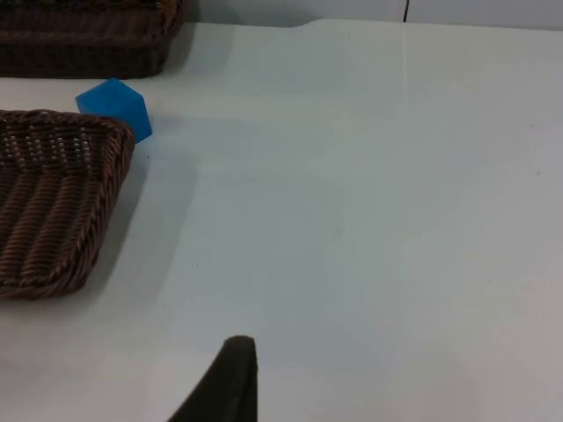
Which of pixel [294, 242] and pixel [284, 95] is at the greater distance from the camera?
pixel [284, 95]
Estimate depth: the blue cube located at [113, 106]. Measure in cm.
53.6
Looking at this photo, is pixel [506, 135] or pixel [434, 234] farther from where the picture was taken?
pixel [506, 135]
